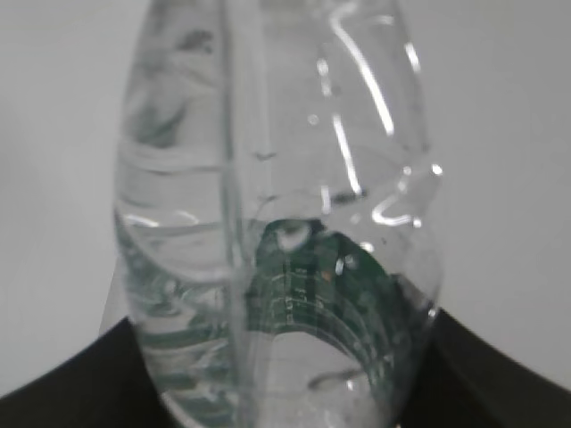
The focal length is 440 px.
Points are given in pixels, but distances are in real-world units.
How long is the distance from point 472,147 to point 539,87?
0.04 meters

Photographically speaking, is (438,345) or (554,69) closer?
(438,345)

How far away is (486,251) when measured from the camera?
0.23m

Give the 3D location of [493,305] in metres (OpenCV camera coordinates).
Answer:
(0.105, 0.055, 0.224)

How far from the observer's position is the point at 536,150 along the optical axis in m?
0.21

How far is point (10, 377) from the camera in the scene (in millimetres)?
345

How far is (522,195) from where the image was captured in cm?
21.7

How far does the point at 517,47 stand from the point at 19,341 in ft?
1.27

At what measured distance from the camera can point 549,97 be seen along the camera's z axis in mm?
211

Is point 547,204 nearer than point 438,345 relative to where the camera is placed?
No

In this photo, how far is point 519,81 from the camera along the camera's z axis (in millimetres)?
215

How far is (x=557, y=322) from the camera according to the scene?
216mm

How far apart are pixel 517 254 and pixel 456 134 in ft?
0.22

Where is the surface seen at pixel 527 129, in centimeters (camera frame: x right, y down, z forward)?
(11.7, -3.3, 21.4)

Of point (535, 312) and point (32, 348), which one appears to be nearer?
point (535, 312)

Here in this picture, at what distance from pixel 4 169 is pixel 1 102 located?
4.8 centimetres

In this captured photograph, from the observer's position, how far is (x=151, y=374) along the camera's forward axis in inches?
3.29

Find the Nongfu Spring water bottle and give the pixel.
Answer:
[277,223]
